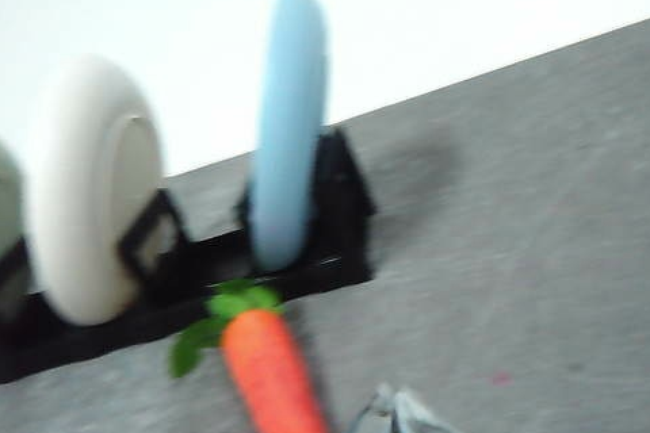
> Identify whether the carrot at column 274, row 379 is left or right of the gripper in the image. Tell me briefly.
From what I can see, left.
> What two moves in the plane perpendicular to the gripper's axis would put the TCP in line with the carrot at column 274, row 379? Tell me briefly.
It's 63 mm left and 88 mm down.
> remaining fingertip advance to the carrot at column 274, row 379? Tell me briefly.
About 166 mm, forward only.
